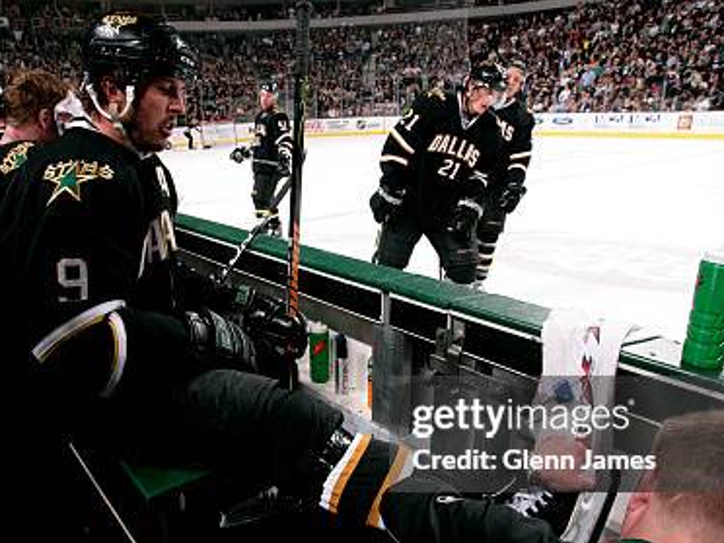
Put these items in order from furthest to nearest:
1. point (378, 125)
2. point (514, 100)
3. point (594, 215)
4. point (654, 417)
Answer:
point (378, 125), point (594, 215), point (514, 100), point (654, 417)

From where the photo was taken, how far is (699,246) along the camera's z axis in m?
5.05

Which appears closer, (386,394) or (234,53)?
(386,394)

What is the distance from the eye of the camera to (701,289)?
1.56 metres

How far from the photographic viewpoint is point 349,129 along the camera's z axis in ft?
56.7

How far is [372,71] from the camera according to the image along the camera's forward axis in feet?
56.0

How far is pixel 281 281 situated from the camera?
290cm

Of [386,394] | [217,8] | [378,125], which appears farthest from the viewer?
[217,8]

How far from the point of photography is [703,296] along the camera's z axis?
155 centimetres

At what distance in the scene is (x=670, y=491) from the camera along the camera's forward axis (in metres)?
1.01

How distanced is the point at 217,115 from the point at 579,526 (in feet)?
53.8

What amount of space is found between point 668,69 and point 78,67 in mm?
17679

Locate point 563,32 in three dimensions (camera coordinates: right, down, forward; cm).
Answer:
(848, -1029, 2716)

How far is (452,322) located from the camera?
80.4 inches

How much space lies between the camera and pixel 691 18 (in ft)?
73.9

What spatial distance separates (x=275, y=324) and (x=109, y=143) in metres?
0.94

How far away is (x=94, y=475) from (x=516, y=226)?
4895mm

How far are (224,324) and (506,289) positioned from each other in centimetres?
283

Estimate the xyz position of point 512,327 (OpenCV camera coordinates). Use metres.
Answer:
(0.45, 0.18, 1.86)

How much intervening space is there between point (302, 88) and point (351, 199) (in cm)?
514

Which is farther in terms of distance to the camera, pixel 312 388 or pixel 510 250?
pixel 510 250

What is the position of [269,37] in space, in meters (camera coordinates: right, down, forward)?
(-2.77, -6.75, 16.97)

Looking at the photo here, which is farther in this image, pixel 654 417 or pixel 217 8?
pixel 217 8
